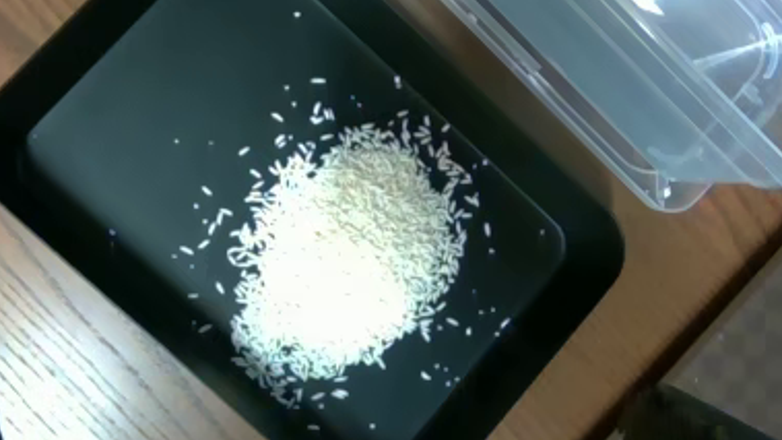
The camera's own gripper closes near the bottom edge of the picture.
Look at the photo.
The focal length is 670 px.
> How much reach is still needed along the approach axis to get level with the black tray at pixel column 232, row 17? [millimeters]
approx. 281 millimeters
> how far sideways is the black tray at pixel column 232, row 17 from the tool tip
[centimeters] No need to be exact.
4 centimeters left
